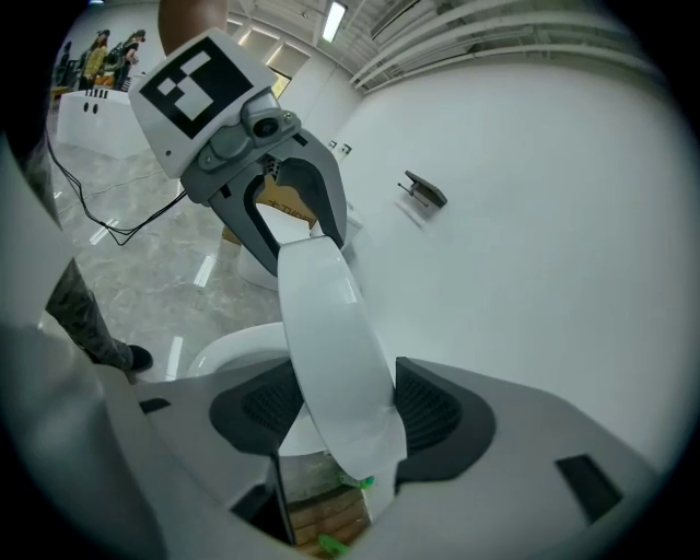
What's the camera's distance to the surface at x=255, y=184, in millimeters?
The camera is separated from the surface at x=255, y=184 by 117 mm.

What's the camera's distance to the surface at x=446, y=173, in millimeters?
The camera is separated from the surface at x=446, y=173 by 687 mm.

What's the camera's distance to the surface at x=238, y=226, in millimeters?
The camera is separated from the surface at x=238, y=226 by 116 mm.

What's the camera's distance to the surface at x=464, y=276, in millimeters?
The camera is separated from the surface at x=464, y=276 by 522 mm.

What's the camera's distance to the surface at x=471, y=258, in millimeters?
The camera is separated from the surface at x=471, y=258 by 514 mm.

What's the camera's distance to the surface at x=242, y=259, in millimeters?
The camera is separated from the surface at x=242, y=259 by 949 mm.

